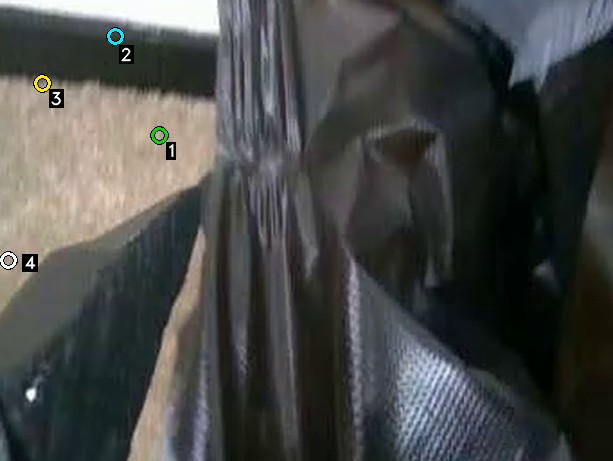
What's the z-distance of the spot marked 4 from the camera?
15.9 inches

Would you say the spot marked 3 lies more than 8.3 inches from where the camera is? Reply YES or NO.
YES

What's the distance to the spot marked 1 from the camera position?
18.3 inches

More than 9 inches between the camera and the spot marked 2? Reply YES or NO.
YES

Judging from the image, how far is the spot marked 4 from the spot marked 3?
4.5 inches

